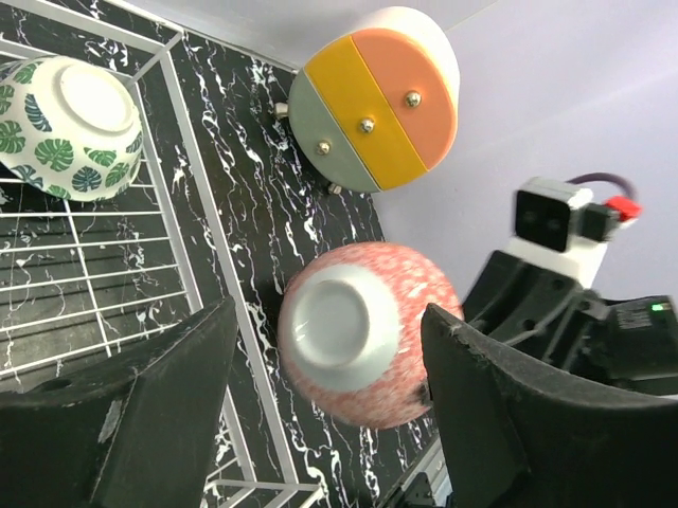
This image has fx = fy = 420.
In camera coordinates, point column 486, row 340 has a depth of 10.5 centimetres.
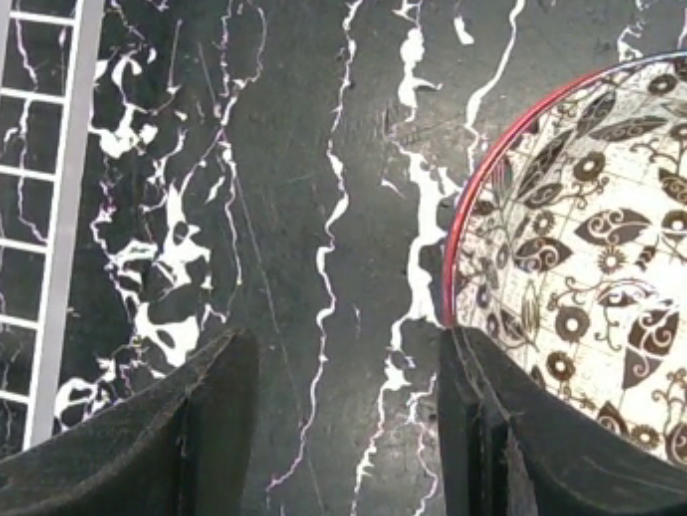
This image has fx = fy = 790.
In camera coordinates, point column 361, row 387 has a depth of 30.3 centimetres.
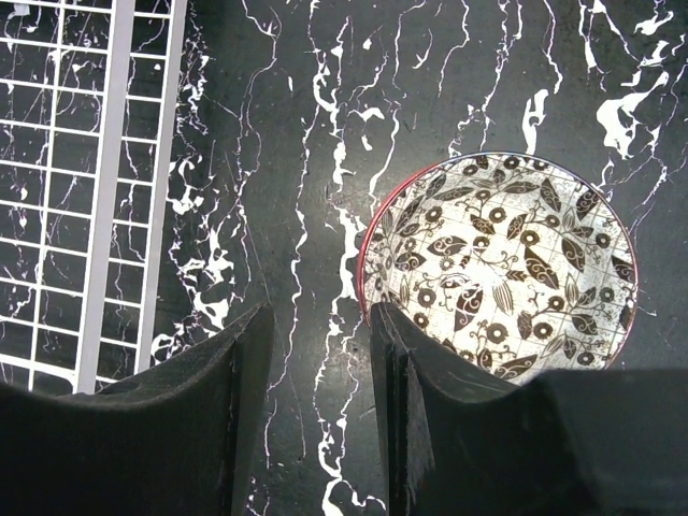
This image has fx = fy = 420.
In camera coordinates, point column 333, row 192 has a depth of 29.8 centimetres.
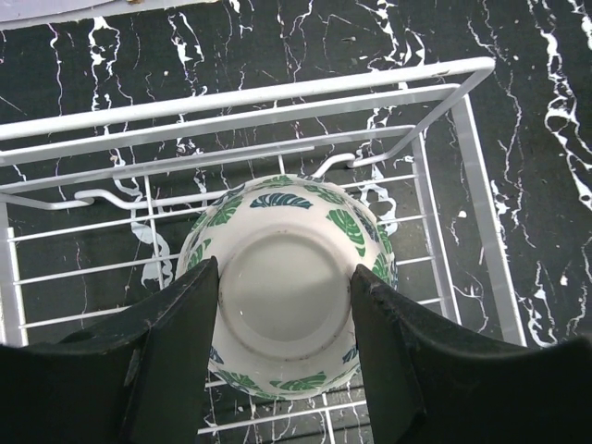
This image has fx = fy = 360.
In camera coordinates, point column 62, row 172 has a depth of 26.6 centimetres.
